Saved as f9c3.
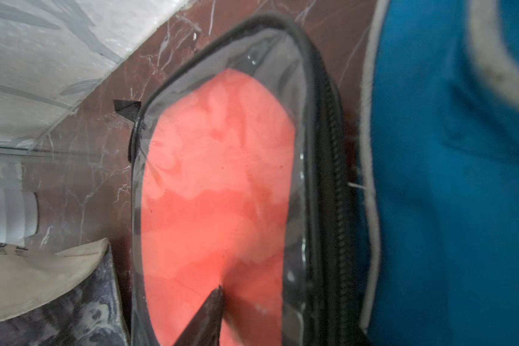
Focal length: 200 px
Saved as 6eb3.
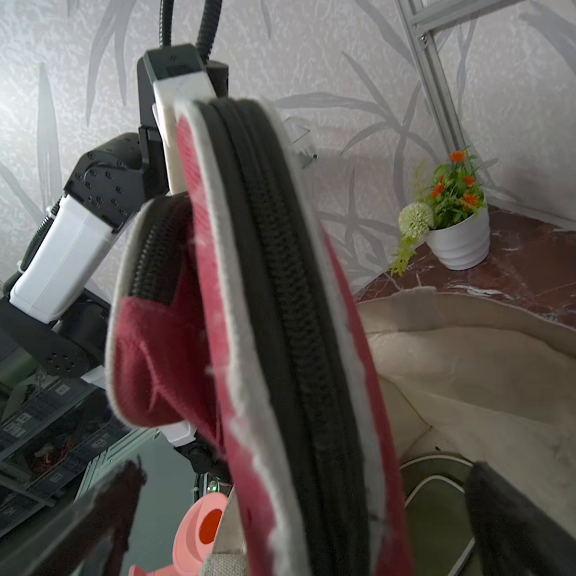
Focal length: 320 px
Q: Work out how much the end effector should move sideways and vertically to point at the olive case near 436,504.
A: 16.7 cm to the right, 30.9 cm down
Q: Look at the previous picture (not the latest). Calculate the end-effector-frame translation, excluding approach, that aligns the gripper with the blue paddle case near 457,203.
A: 6.8 cm to the right, 4.8 cm up
